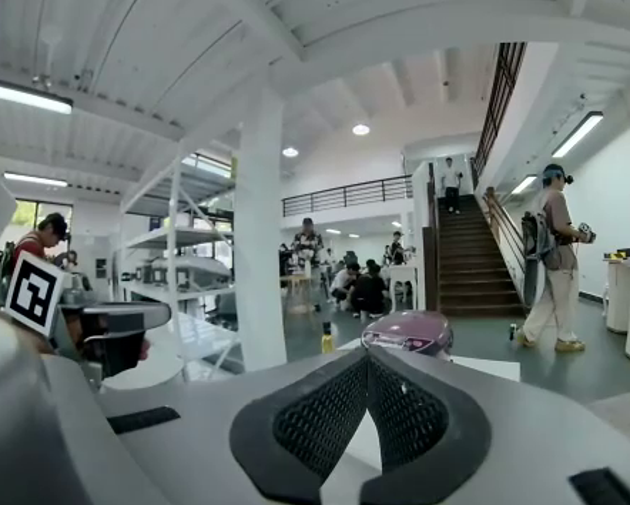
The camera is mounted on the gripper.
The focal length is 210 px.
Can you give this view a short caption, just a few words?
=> Busy white workshop with people
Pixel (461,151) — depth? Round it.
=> Approx. 6.0 m.
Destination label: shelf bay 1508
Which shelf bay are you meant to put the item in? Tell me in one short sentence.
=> The item should go in shelf bay 1508.
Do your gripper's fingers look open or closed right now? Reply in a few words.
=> Closed, tips together
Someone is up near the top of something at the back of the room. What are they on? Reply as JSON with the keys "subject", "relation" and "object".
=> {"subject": "person", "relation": "on", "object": "staircase"}
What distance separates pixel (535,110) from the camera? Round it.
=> Approx. 1.2 m.
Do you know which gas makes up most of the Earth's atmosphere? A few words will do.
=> Nitrogen gas
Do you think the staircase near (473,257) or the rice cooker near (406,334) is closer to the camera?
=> The rice cooker.
